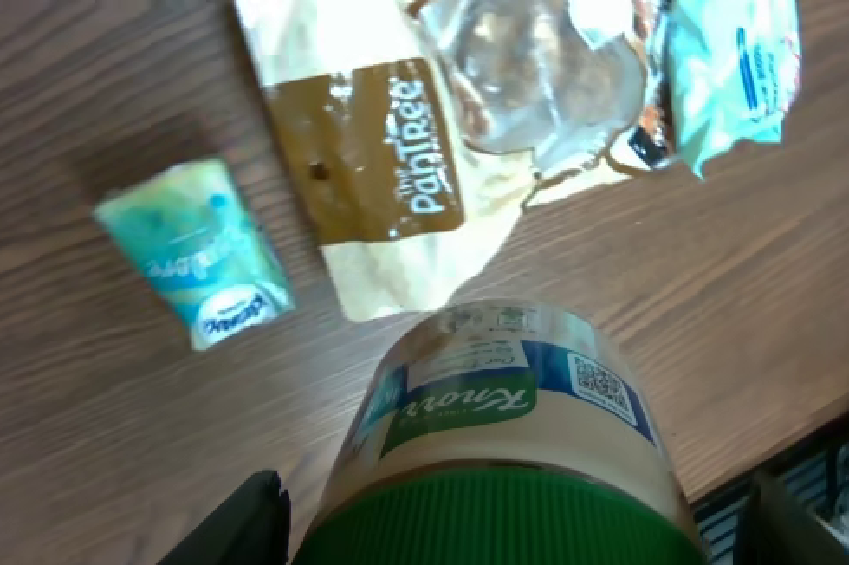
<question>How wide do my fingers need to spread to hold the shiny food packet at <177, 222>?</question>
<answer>Probably around 49 mm.</answer>
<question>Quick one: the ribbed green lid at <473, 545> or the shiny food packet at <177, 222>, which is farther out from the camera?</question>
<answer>Looks like the shiny food packet.</answer>
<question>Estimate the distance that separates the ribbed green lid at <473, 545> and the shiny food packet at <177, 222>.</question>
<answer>It's about 216 mm.</answer>
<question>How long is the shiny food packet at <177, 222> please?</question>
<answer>About 72 mm, I think.</answer>
